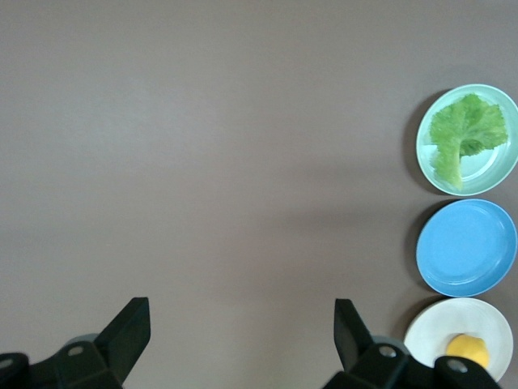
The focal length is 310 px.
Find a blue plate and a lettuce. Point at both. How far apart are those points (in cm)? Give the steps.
Blue plate: pixel (466, 242), depth ≈ 61.5 cm
Lettuce: pixel (468, 127), depth ≈ 56.3 cm
Difference in the image plane ≈ 21.8 cm
Depth difference = 61.5 − 56.3 = 5.2 cm
Straight-line distance = √(difference in the image plane² + depth difference²) = √(21.8² + 5.2²) = 22.4 cm
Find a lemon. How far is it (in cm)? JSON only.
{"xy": [466, 346], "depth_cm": 62.3}
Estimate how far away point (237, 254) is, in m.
0.61
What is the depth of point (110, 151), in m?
0.56
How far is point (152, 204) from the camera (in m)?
0.58
